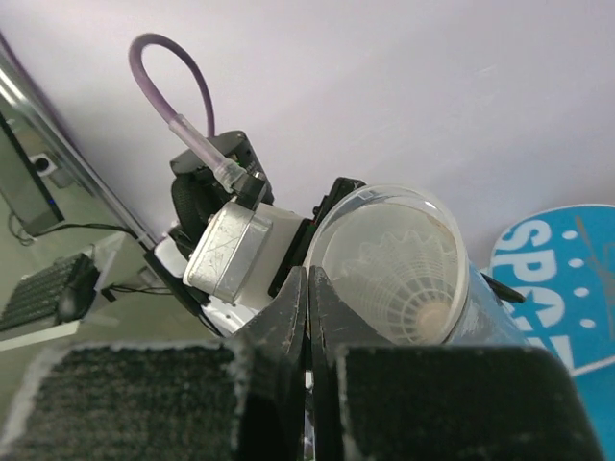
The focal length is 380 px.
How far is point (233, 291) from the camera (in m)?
0.170
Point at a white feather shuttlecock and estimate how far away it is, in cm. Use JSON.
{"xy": [400, 282], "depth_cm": 13.4}
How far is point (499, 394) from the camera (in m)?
0.031
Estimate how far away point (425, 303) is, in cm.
12.8
